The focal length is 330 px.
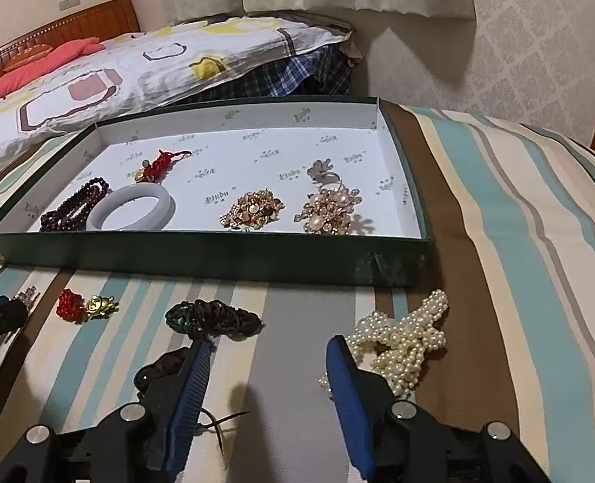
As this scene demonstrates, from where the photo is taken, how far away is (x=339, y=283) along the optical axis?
172 millimetres

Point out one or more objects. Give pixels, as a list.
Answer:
- black cord necklace (217, 318)
- ring (325, 175)

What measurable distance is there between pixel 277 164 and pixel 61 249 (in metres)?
0.180

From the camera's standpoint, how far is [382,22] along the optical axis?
0.762 metres

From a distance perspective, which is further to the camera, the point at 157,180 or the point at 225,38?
the point at 225,38

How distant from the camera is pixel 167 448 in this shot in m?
0.057

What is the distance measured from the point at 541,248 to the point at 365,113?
20.5cm

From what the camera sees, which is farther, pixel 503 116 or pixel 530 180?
pixel 503 116

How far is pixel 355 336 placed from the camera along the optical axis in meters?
0.146

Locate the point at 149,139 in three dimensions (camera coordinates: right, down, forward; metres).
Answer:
(-0.169, -0.122, 0.345)

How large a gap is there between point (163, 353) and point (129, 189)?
160 mm

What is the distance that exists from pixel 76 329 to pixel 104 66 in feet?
2.718

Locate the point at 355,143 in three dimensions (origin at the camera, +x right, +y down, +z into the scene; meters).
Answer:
(0.054, -0.091, 0.296)

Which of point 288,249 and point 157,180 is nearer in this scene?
point 288,249

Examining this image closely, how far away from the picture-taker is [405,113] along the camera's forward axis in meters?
0.339

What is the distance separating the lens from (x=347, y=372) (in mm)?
90

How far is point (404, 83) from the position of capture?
0.839m

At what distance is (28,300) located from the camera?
0.563 feet
